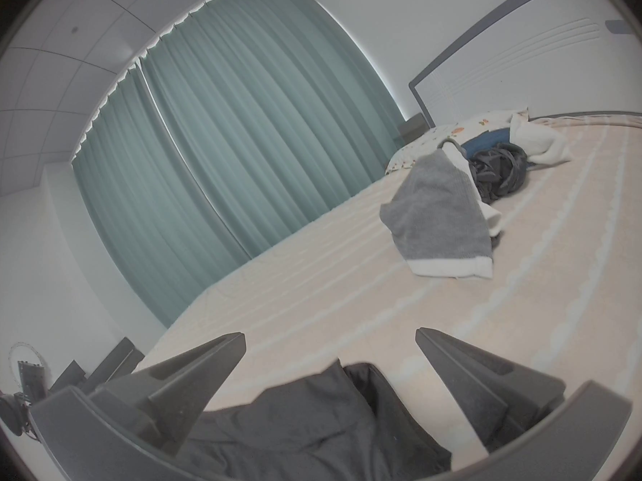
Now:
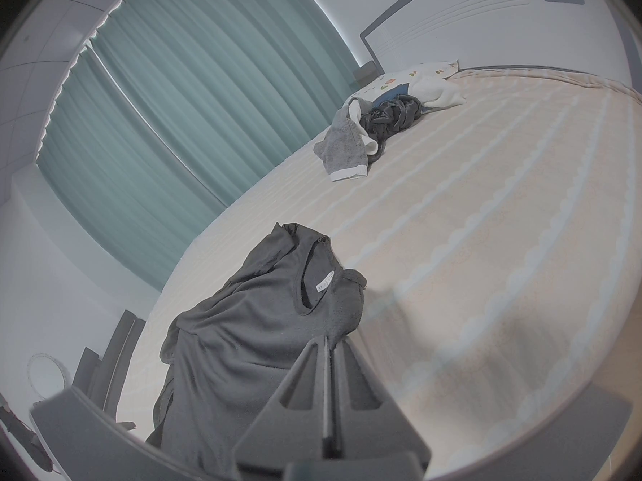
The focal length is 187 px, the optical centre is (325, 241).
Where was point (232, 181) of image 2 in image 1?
[260, 230]
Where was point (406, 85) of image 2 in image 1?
[504, 131]
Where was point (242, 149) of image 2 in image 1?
[276, 198]
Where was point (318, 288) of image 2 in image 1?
out of view
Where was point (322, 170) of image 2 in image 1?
[388, 246]
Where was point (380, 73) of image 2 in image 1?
[430, 127]
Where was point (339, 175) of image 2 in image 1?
[434, 268]
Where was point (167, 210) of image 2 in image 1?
[188, 248]
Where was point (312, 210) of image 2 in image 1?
[385, 339]
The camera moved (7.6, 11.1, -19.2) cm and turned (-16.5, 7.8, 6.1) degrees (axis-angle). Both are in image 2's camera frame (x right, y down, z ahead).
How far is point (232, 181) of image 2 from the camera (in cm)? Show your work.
In image 1: (260, 230)
Lens distortion: too large to triangulate
Depth: about 154.2 cm
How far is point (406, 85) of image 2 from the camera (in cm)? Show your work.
In image 1: (504, 131)
Lens distortion: too large to triangulate
Depth: about 41.8 cm
